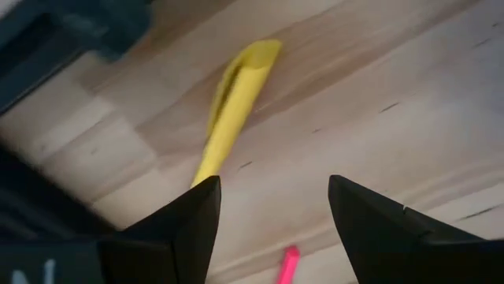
> What's the approach distance from the fingertips to the yellow marker at <234, 100>?
For the fingertips to be even with the yellow marker at <234, 100>, the arm must advance 1.4cm.
> Move the end effector until it points at the yellow marker at <234, 100> — how far in each direction, sideways and vertical?
To face the yellow marker at <234, 100> head-on, the hand should translate 1.9cm left and 3.5cm up.
